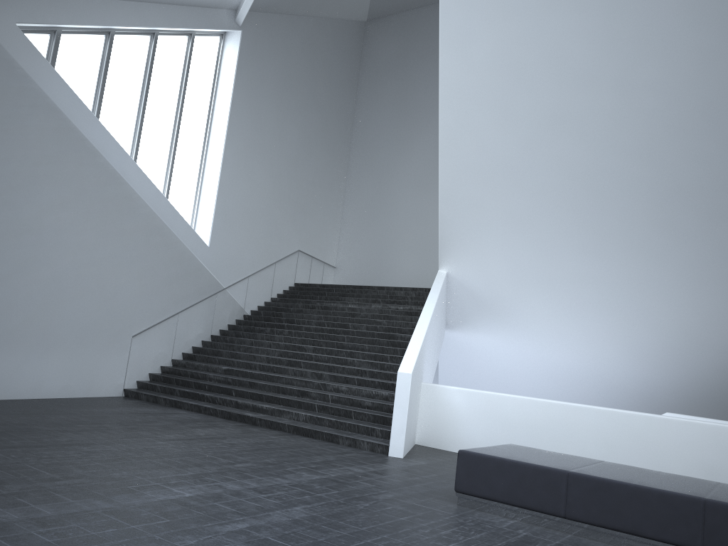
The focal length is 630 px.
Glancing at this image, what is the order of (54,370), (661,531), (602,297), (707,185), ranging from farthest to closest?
(602,297) > (54,370) > (707,185) > (661,531)

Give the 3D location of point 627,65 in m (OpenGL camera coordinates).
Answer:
(3.89, 3.07, -9.32)

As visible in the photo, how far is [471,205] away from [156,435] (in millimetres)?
7800

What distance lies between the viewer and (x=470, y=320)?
16.1 meters

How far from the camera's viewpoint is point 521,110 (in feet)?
36.0

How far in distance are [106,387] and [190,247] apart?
392 cm

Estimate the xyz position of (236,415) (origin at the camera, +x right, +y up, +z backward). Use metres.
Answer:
(-2.30, -2.57, -11.36)

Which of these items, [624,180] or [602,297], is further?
[602,297]

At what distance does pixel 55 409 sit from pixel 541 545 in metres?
8.06

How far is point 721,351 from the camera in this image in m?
11.7

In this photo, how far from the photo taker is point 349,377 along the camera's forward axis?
12268 mm

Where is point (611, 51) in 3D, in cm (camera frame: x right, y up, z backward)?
(366, 328, -933)

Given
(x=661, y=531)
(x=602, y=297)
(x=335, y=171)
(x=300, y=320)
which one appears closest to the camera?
(x=661, y=531)

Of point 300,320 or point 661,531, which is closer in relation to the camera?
point 661,531

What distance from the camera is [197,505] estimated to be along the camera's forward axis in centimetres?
535

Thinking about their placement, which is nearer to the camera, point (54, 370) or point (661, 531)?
point (661, 531)

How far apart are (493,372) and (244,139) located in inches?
365

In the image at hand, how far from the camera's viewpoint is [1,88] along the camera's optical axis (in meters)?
10.1

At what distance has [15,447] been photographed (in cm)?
683

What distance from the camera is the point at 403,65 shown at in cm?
2394

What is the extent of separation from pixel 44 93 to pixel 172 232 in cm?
436

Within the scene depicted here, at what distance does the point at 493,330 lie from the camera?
15795 millimetres

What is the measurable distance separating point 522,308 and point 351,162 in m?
12.0
